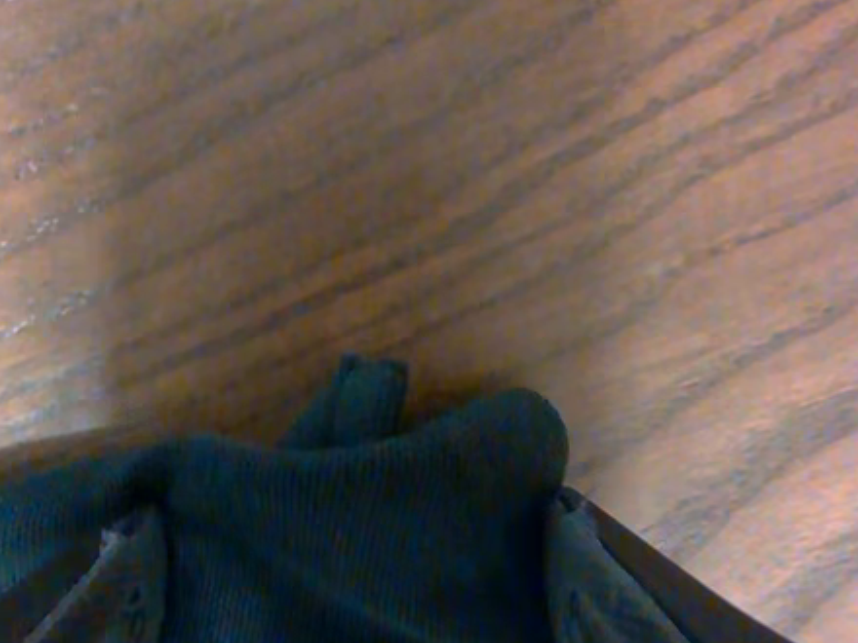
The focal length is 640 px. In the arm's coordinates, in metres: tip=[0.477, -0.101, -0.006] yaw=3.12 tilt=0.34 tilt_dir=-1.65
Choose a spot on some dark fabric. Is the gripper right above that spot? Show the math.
Dark fabric: at (375, 544)
Going straight down, the gripper lands at: (347, 543)
Offset right in the picture ≈ 0.004 m
Offset up in the picture ≈ 0.001 m
Picture right, in the arm's axes = (cos(yaw), sin(yaw)) = (cos(3.12), sin(3.12)) = (-1.000, 0.022)
Picture up, in the arm's axes = (-sin(yaw), cos(yaw)) = (-0.022, -1.000)
Move = offset right × picture right + offset up × picture up = 0.004 × (-1.000, 0.022) + 0.001 × (-0.022, -1.000) = (-0.004, -0.001) m
Goal = tip + move = (0.477, -0.101) + (-0.004, -0.001) = (0.473, -0.102) m
Distance to move = √((-0.004)² + (-0.001)²) = 0.004 m
Lined up (within 0.02 m)? 0.004 < 0.02, so yes
